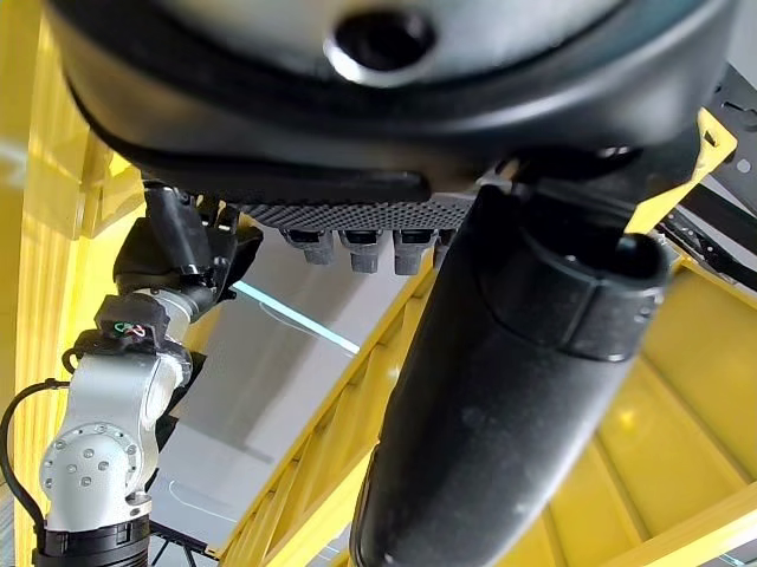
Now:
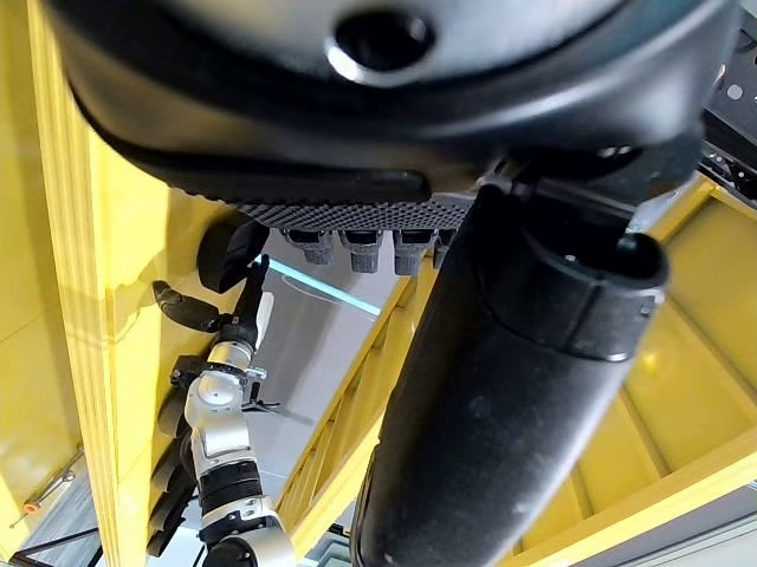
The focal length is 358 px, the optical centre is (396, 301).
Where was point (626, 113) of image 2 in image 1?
on the gripper
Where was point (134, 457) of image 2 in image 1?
hidden
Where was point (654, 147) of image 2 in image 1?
on the gripper
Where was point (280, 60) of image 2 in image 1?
on the gripper
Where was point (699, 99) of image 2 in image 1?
on the gripper
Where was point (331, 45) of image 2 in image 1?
on the gripper
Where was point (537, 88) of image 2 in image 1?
on the gripper
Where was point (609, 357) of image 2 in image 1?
on the gripper
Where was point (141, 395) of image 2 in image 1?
hidden
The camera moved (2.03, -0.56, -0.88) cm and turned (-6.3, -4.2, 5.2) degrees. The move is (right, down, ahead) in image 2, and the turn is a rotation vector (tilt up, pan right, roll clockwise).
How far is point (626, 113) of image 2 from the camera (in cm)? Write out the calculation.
Same point in image 1: it moves with the camera, so can't triangulate
Depth: about 4.7 cm
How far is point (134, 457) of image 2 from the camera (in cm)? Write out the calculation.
Same point in image 1: hidden, so can't triangulate
Depth: about 67.5 cm
